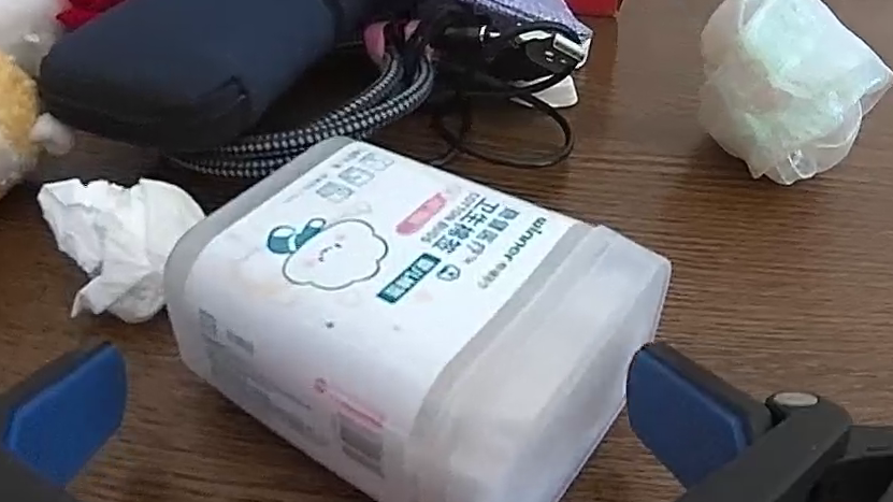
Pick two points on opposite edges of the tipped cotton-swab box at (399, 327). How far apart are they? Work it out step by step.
Real span ≈ 6.5 cm
Endpoints: (315, 460), (489, 188)
Span in the image = √((489 - 315)² + (460 - 188)²) = 323 px
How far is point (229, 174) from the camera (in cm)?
22.2
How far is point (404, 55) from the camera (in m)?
0.25
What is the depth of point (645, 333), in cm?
14.7
